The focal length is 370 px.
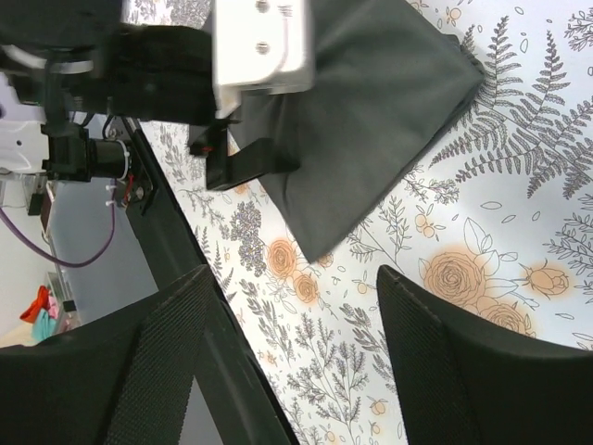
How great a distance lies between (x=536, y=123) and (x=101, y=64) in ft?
0.806

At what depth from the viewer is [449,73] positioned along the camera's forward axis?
25.1 cm

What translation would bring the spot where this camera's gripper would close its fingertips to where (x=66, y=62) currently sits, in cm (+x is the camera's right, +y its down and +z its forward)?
(-10.7, -9.6, 1.9)

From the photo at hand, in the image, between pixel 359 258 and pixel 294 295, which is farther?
pixel 294 295

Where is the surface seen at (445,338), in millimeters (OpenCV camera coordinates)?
(34, 25, 82)

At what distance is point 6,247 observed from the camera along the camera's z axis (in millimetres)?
2032

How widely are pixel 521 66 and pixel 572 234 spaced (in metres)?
0.106

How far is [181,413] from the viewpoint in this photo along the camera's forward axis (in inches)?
4.46

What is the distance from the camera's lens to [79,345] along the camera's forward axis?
0.070 metres

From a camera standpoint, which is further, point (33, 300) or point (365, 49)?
point (33, 300)

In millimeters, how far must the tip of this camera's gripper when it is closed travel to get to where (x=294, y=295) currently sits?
219

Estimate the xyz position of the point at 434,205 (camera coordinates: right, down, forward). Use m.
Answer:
(0.099, -0.015, 0.263)

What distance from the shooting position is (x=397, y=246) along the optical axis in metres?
0.284

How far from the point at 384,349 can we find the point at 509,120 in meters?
0.190

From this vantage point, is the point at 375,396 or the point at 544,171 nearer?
the point at 544,171

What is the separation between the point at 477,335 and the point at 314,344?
284 millimetres

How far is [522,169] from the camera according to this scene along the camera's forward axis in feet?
0.736

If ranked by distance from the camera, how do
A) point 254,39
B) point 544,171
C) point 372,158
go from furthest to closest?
point 372,158, point 544,171, point 254,39

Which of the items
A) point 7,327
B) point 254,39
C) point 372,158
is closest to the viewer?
point 254,39

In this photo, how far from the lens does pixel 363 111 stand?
11.82 inches

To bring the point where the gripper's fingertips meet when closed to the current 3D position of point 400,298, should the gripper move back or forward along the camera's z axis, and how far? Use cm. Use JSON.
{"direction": "back", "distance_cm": 3.2}

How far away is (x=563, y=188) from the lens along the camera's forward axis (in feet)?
0.690

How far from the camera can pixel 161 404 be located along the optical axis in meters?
0.097

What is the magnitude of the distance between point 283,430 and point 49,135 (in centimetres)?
47.9

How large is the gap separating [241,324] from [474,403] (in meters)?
0.375

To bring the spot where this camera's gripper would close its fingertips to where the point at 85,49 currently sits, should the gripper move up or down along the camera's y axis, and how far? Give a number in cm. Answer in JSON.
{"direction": "up", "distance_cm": 9.9}

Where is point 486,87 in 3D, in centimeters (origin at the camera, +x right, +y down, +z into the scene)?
(12.4, -9.1, 23.6)
